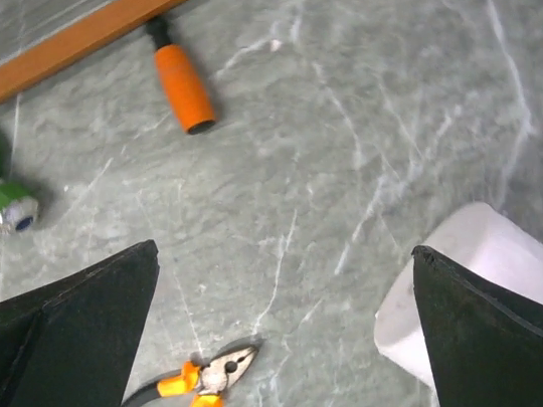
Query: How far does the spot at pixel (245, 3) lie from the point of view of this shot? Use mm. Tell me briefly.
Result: It's 323 mm away.
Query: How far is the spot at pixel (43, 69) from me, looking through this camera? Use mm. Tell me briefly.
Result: Estimated at 325 mm.
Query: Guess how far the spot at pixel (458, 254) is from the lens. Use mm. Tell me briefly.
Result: Roughly 239 mm.
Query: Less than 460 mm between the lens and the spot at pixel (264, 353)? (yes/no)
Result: Yes.
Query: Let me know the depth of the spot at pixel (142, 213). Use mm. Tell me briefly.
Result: It's roughly 351 mm from the lens.
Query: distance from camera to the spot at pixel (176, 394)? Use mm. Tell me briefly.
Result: Maybe 349 mm.
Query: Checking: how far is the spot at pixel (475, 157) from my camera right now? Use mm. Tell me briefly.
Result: The camera is 308 mm from the spot at pixel (475, 157).
